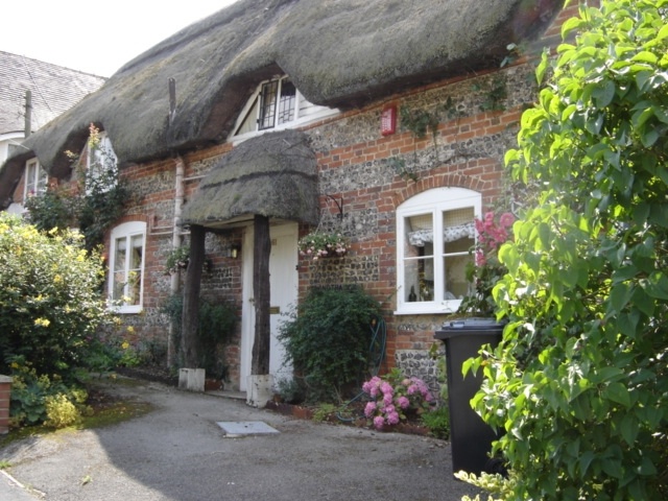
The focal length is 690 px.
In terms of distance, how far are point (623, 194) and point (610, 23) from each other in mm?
632

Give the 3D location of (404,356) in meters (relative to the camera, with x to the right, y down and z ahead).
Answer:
(0.83, 1.25, 8.07)

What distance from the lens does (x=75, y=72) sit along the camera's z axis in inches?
1020

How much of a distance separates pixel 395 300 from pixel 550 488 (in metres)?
5.90

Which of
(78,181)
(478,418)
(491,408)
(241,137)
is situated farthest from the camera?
(78,181)

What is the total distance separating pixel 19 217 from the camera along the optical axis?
1012 centimetres

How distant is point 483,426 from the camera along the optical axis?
484 centimetres

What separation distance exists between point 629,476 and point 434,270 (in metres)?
5.84

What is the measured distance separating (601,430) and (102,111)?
13.0 metres

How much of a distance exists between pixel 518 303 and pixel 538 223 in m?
0.44

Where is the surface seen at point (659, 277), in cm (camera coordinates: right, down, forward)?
(94, 8, 199)

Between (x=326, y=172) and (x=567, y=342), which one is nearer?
(x=567, y=342)

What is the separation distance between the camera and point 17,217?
991 cm

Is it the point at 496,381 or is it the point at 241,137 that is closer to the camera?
the point at 496,381

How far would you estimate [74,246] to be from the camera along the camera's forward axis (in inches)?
350

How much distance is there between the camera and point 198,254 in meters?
10.2

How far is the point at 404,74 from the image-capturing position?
7.87m

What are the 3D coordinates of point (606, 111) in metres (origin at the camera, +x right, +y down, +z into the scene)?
(0.86, -0.44, 2.18)

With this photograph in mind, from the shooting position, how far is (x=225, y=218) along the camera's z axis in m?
8.98

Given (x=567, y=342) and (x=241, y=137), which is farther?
(x=241, y=137)

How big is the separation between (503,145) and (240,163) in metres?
3.75

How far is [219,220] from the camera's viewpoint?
918 centimetres

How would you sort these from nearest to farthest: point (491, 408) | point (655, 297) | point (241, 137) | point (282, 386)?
point (655, 297) < point (491, 408) < point (282, 386) < point (241, 137)
